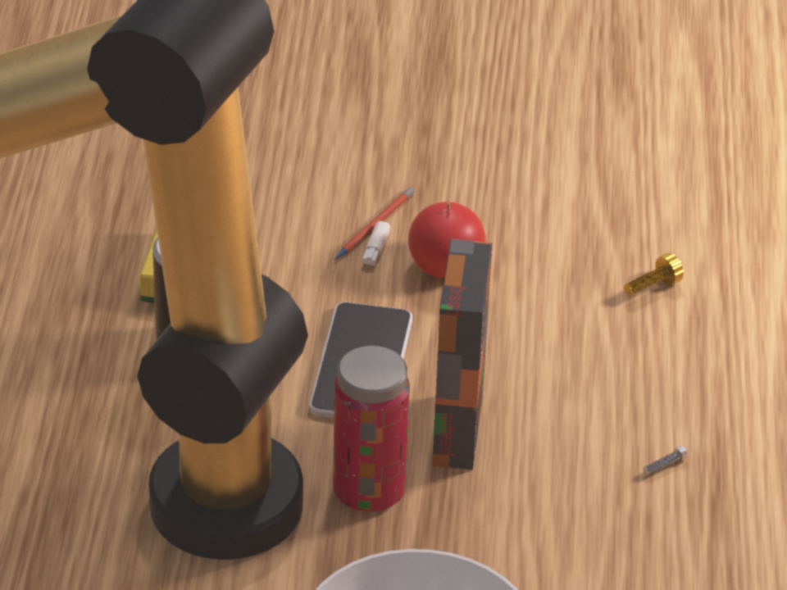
What distance separates the bolt located at (666, 460) from the camera? Reply in plain English. The bolt located at (666, 460) sits 2.38 metres from the camera.
What distance separates the jar located at (370, 428) from the camera? Reply in plain English. The jar located at (370, 428) sits 2.27 metres from the camera.
What distance separates the plug located at (376, 242) from the camera? Reply in plain English. The plug located at (376, 242) sits 2.59 metres from the camera.
What distance separates point (238, 530) from the camera? Reply in plain English. Point (238, 530) sits 2.27 metres from the camera.
What distance separates point (275, 12) from the camera? Reply in plain English. Point (275, 12) sits 2.88 metres from the camera.
What distance separates point (119, 511) from the camera? Reply in plain English. Point (119, 511) sits 2.33 metres from the camera.
For point (215, 34) and point (8, 519), which is farther from the camera? Reply in plain English. Of the two, point (215, 34) and point (8, 519), the farther is point (8, 519).
From the camera, how far is point (106, 134)? Reply in plain English. Relative to the camera, point (106, 134) sits at a depth of 2.72 metres.
